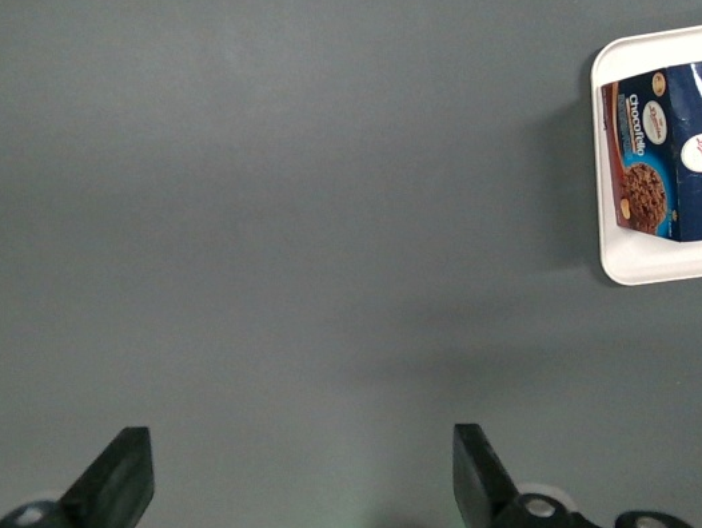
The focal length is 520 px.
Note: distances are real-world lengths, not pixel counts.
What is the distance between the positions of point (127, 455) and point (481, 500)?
0.09 metres

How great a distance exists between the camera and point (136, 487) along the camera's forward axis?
13.8cm

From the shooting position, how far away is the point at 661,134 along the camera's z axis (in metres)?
0.34

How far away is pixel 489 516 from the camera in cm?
11.0

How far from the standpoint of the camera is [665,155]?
1.133ft

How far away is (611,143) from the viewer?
0.40 m

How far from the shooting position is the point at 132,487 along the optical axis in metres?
0.14

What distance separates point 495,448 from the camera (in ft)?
1.54

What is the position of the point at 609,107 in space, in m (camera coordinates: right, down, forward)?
(0.194, -0.117, 0.391)

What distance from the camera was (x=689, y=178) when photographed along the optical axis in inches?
13.28

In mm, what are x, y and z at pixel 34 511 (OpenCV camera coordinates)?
(-66, 51, 105)

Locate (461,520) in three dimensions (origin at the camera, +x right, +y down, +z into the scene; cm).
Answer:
(10.2, 23.9, 48.6)

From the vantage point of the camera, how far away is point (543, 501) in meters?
0.10
